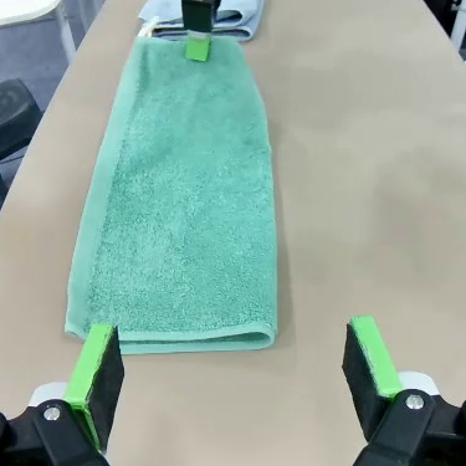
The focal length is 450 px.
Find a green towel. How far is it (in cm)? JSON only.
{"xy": [174, 266], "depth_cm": 39.5}
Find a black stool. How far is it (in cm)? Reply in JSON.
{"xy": [3, 117], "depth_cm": 129.6}
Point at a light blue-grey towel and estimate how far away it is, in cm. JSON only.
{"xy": [240, 9], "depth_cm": 64.7}
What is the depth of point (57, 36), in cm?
245.6
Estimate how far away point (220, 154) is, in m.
0.47
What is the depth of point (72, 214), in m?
0.44
